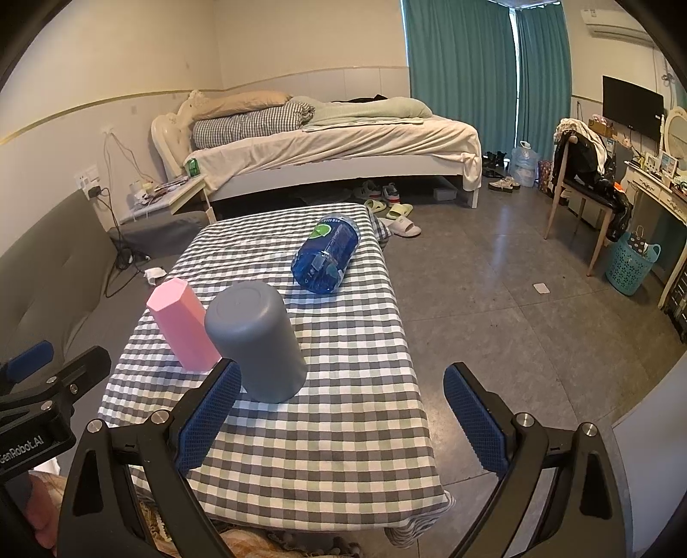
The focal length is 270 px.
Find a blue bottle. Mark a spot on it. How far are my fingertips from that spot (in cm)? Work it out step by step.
Where the fingertips would meet: pixel (344, 361), depth ≈ 12.9 cm
Blue bottle: pixel (320, 262), depth ≈ 32.6 cm
Forward = object depth − fingertip depth = 32.6 − 12.9 = 19.7 cm
Right of the fingertips ≈ -2.8 cm
Down from the fingertips ≈ -6.8 cm
Distance = √(forward² + right² + down²) = √(19.7² + (-2.8)² + (-6.8)²) = 21.0 cm
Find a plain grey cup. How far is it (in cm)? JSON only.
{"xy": [249, 326], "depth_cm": 18.6}
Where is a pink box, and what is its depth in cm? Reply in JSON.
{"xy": [175, 307], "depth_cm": 22.3}
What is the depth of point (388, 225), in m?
1.511
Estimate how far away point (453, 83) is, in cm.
233.7
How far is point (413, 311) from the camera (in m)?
1.020
